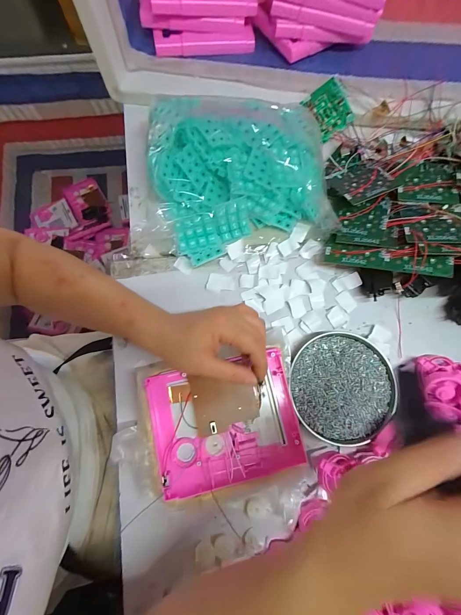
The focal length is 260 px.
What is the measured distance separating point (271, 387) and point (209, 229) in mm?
222

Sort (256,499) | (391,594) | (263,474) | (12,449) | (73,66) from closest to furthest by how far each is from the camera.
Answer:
(391,594)
(12,449)
(263,474)
(256,499)
(73,66)

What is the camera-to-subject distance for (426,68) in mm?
476

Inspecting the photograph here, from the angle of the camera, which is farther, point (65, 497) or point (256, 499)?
point (256, 499)

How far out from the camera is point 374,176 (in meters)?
0.370

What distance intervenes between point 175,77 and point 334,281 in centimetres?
40.9

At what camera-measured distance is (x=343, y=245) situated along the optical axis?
36.1cm

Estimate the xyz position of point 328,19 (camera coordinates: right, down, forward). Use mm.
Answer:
(149, -441, 404)

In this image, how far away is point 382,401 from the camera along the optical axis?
33.7 centimetres

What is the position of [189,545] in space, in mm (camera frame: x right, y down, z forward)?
(-48, 278, 308)

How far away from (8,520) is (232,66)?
62.3 cm

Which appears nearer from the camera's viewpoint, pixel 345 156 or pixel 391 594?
pixel 391 594

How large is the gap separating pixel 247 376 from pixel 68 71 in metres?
1.017

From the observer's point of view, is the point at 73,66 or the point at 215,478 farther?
the point at 73,66

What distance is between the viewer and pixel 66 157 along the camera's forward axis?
1.064 meters

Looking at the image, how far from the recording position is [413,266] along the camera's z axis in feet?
1.078

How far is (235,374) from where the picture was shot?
27.4cm

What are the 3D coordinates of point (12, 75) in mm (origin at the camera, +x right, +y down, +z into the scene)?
(-636, -676, 769)

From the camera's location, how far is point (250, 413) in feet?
1.021

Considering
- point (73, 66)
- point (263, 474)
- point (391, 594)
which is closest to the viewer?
point (391, 594)

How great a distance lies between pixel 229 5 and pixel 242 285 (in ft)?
1.415

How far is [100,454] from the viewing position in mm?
378

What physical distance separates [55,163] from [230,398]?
1.257m
